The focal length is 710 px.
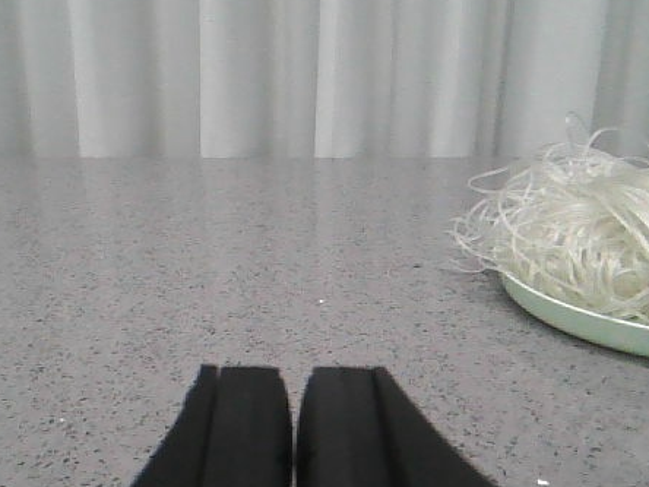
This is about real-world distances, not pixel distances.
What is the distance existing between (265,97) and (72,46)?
0.683 ft

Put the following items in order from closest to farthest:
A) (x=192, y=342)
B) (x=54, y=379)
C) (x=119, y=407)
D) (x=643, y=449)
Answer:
(x=643, y=449) < (x=119, y=407) < (x=54, y=379) < (x=192, y=342)

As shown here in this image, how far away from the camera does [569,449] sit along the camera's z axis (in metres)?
0.29

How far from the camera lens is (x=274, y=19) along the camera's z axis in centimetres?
76.5

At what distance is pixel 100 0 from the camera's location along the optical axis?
0.73 metres

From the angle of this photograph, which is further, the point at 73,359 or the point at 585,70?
the point at 585,70

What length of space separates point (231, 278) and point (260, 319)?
6.5 centimetres

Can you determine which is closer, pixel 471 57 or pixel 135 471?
pixel 135 471

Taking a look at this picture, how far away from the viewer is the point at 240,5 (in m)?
0.75

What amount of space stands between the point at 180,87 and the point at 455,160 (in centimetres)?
31.2

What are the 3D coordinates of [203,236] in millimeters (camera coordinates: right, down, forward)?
(-90, -5, 532)

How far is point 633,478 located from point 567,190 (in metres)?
0.17

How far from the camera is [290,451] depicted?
95 mm

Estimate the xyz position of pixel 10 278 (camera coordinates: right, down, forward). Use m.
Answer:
(-0.197, 0.022, 0.446)

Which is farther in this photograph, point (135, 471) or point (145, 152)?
point (145, 152)

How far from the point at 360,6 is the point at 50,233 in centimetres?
40.7

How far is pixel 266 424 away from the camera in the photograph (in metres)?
0.10

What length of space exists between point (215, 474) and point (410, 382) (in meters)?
0.26

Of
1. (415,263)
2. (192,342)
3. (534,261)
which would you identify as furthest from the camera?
(415,263)

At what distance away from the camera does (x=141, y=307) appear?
1.339 ft

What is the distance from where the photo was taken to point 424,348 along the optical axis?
1.199 ft

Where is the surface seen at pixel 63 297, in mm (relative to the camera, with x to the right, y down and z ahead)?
(-154, 32, 420)

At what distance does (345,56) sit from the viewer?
76.5 cm
